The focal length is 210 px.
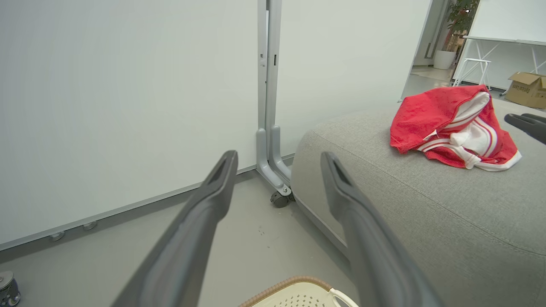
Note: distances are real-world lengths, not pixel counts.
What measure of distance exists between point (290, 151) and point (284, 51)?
0.424 metres

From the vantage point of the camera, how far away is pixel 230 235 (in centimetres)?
65.8

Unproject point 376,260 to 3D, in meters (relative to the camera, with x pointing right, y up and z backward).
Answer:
(0.031, -0.034, -0.061)

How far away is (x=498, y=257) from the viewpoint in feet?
0.934

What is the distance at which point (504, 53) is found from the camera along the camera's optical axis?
279.8 centimetres

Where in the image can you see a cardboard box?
(527,87)

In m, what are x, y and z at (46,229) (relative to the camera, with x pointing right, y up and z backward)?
(-0.630, -0.231, -0.540)

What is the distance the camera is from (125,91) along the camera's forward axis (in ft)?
1.708

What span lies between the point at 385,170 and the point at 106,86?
669 mm

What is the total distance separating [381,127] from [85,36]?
0.728 m

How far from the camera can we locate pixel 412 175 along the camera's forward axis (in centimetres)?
39.7

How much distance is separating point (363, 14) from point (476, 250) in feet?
2.962

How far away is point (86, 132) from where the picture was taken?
508mm

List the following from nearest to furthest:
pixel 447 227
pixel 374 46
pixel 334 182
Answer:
pixel 334 182, pixel 447 227, pixel 374 46

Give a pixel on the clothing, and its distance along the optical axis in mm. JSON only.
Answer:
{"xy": [448, 124], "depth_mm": 407}

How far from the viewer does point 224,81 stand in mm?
654

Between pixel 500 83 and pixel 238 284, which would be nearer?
pixel 238 284

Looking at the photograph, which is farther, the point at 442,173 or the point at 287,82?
the point at 287,82

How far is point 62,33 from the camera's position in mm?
411
